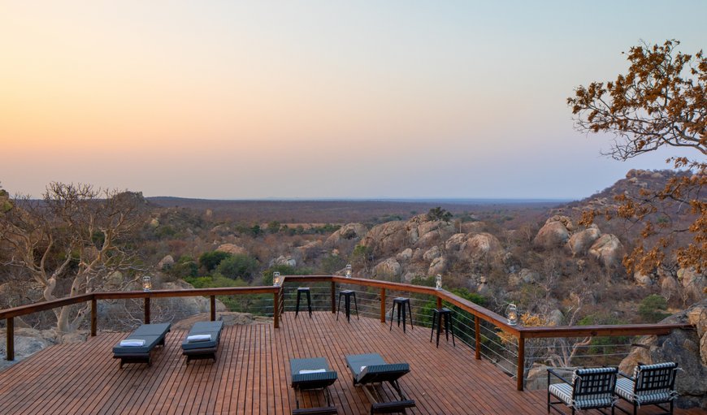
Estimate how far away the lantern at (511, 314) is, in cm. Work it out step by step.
Opposite edges: (510, 303), (513, 325)
Physical span ≈ 26.5 cm
Span in pixels = √((513 - 510)² + (325 - 303)²) = 22 px
Focal length ≈ 410 px
Depth = focal length · physical span / span in pixels = 410 · 26.5 / 22 = 493.9 cm
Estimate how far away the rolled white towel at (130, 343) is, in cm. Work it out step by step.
Opposite edges: (119, 343), (145, 342)
Physical span ≈ 34.7 cm
Span in pixels = √((145 - 119)² + (343 - 342)²) = 26 px
Depth = focal length · physical span / span in pixels = 410 · 34.7 / 26 = 547.2 cm
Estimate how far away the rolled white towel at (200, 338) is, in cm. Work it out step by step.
Opposite edges: (186, 339), (211, 337)
Physical span ≈ 34.7 cm
Span in pixels = √((211 - 186)² + (339 - 337)²) = 25 px
Depth = focal length · physical span / span in pixels = 410 · 34.7 / 25 = 569.1 cm
